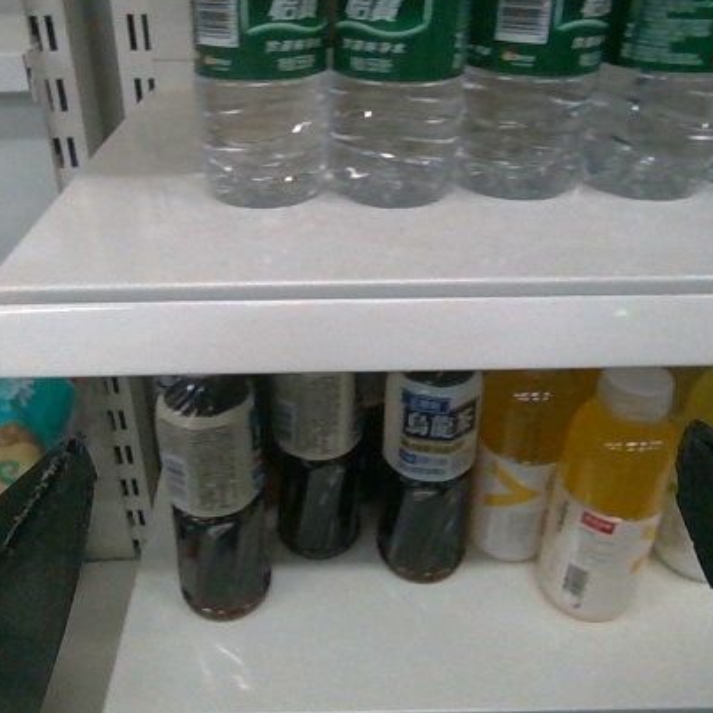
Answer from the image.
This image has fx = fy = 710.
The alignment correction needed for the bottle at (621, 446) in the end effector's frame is 17.5 centimetres to the right and 21.7 centimetres down.
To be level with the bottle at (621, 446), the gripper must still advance 24.5 centimetres.
